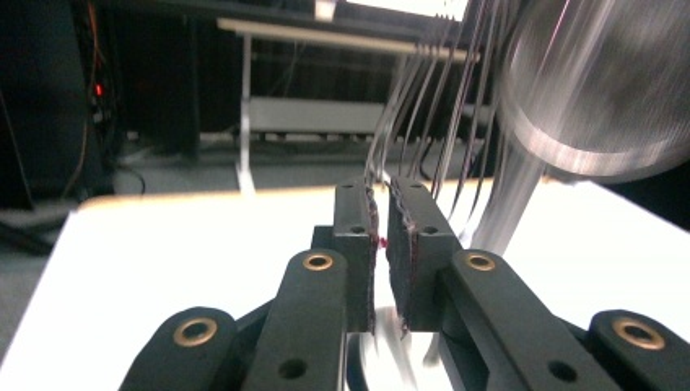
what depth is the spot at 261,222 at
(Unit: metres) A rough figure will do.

0.39 metres

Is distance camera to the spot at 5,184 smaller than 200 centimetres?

yes

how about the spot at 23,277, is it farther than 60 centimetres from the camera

yes

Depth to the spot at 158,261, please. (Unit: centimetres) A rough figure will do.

31 centimetres

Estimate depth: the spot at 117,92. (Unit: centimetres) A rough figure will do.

168 centimetres

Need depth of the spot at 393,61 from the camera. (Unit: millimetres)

1961 millimetres

